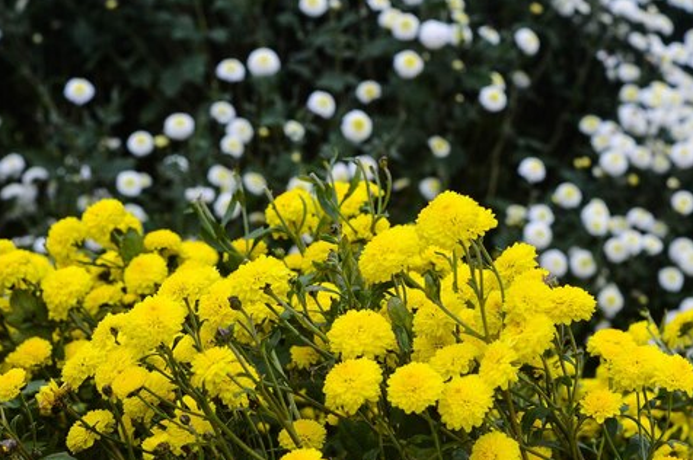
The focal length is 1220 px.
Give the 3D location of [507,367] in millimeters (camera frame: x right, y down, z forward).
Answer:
(172, 147, 1302)

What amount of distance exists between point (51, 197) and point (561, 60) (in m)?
1.76

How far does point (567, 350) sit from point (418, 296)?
0.87ft

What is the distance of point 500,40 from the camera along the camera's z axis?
3.95 m

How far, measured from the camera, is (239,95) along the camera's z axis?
13.0 feet

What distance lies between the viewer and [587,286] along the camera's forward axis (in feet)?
11.4

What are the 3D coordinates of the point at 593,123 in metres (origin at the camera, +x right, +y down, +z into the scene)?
(0.77, -0.34, 3.83)

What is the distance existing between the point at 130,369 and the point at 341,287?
0.30 m

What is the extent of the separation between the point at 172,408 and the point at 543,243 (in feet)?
6.61

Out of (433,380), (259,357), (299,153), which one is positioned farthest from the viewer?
(299,153)

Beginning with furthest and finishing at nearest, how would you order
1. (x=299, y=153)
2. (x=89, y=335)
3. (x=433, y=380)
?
(x=299, y=153), (x=89, y=335), (x=433, y=380)

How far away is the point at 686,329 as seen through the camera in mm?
1910

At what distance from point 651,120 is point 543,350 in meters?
2.55

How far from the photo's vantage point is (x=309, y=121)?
12.0 feet

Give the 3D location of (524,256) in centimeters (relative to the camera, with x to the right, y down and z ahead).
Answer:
(21, 3, 145)

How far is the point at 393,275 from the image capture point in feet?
4.81

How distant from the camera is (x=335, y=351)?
1.37 meters

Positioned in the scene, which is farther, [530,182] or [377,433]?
[530,182]

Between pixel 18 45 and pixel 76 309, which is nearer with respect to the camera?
pixel 76 309

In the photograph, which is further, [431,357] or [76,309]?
[76,309]

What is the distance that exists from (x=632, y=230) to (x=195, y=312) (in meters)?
2.27

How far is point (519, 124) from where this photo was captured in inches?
165

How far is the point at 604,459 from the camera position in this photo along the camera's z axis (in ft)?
5.85
